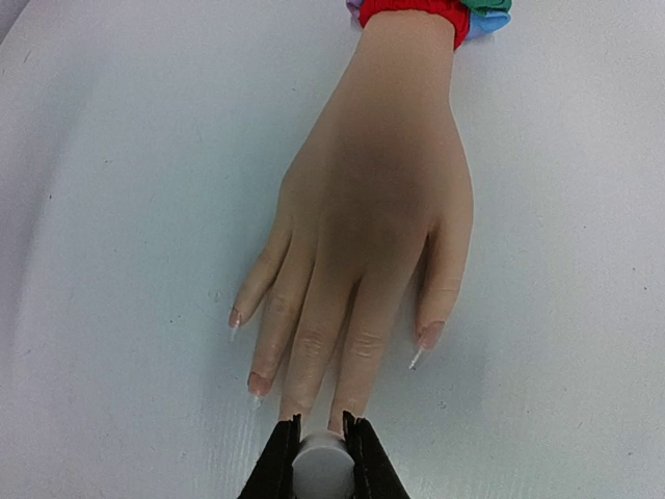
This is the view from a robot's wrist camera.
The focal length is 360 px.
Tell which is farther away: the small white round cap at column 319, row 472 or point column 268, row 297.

point column 268, row 297

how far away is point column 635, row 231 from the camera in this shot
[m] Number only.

0.145

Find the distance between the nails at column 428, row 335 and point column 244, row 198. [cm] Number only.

11.5

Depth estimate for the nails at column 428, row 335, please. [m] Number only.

0.145

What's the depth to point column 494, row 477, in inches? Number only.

5.3

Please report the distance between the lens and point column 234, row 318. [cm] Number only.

16.3

